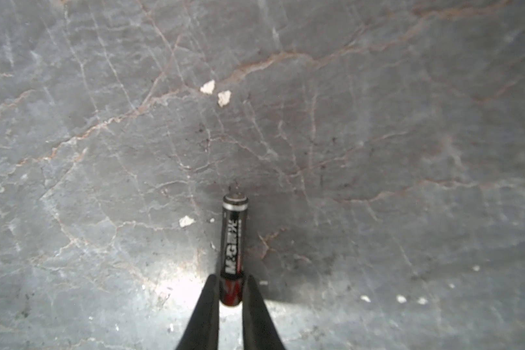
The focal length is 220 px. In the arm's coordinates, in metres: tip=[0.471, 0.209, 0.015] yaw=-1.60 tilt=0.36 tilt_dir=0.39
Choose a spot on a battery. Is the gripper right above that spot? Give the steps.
Battery: pixel (233, 235)
Going straight down, the gripper lands at: (229, 285)
Error right in the image: about 0.002 m
Error up in the image: about 0.022 m
Image right, in the arm's axes = (cos(yaw), sin(yaw)) = (cos(-1.60), sin(-1.60)) = (-0.029, -1.000)
Image up, in the arm's axes = (-sin(yaw), cos(yaw)) = (1.000, -0.029)
Move = error right * image right + error up * image up = 0.002 * (-0.029, -1.000) + 0.022 * (1.000, -0.029) = (0.022, -0.003) m
Goal = tip + move = (0.471, 0.209) + (0.022, -0.003) = (0.493, 0.206) m
Distance to move = sqrt(0.022^2 + (-0.003)^2) = 0.022 m
Lined up (within 0.02 m)? 0.022 >= 0.02, so no
